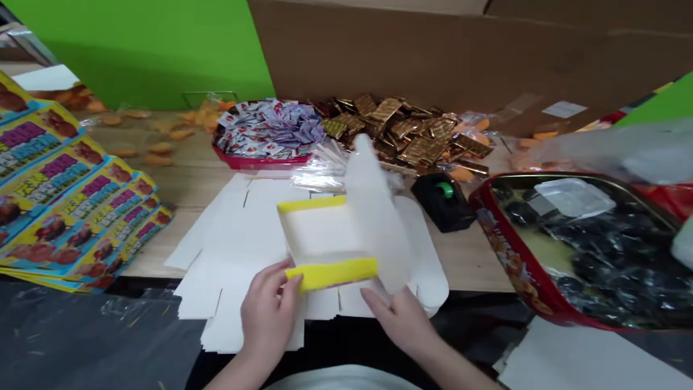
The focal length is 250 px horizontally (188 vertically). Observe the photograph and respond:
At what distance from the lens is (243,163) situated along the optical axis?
0.559 metres

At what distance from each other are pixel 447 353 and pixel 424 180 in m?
0.381

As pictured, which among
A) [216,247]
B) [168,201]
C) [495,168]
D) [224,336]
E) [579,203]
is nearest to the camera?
[224,336]

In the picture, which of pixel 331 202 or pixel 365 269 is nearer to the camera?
pixel 365 269

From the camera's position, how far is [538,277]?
42.0 centimetres

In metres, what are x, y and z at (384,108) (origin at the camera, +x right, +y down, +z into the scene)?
(0.088, -0.279, 0.608)

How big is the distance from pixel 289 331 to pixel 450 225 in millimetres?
356

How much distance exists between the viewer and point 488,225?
1.735 ft

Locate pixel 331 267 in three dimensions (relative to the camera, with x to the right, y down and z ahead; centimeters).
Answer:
(-2.3, 13.5, 36.1)

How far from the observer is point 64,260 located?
31.4cm

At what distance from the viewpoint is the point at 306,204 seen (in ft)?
1.615

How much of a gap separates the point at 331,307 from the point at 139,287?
38.49 inches

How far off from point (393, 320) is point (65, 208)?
1.445ft

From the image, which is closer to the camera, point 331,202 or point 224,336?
point 224,336

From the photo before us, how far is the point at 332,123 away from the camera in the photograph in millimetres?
599

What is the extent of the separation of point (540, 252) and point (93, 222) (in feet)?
2.548

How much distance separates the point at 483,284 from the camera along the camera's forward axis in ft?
1.520

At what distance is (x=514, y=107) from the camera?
0.648 meters

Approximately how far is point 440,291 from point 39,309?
5.146ft

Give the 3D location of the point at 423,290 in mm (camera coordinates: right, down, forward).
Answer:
(121, 203, 425)

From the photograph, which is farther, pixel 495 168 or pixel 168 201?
pixel 495 168

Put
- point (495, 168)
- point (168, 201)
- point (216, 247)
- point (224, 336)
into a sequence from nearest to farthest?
point (224, 336) < point (216, 247) < point (168, 201) < point (495, 168)

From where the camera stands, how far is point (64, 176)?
280 mm
